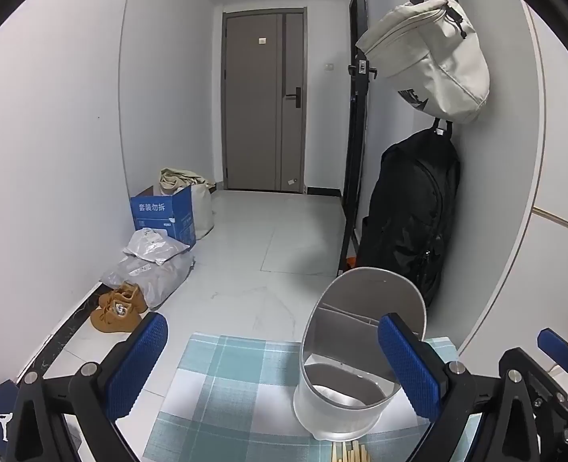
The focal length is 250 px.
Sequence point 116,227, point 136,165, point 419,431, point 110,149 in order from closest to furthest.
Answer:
point 419,431
point 110,149
point 116,227
point 136,165

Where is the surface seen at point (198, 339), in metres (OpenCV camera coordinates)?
(-0.133, 0.168, 0.341)

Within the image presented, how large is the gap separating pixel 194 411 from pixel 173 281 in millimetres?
893

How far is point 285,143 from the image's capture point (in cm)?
233.5

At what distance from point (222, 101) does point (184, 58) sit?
2.358ft

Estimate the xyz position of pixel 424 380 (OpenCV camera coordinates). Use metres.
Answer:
(0.048, 0.049, 0.061)

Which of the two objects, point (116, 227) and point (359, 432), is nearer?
point (359, 432)

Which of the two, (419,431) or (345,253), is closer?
(419,431)

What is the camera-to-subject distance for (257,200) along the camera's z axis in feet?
7.463

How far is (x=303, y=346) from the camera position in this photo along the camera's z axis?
20.6 cm

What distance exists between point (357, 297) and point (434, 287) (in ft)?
1.080

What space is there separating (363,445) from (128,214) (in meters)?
1.390

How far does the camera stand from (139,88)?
1063mm

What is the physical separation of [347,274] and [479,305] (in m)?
0.300

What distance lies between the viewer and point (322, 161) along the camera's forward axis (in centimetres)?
238.0

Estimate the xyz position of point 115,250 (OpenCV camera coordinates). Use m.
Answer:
(-0.862, 0.088, 1.047)

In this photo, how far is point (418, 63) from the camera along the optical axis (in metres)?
0.270

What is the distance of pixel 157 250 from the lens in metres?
1.079

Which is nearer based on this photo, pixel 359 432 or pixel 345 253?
pixel 359 432

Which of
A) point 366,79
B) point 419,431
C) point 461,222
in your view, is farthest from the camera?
point 366,79

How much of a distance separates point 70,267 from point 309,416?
3.507ft

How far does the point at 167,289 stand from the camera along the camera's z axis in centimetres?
98.0

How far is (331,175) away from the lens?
2435 millimetres
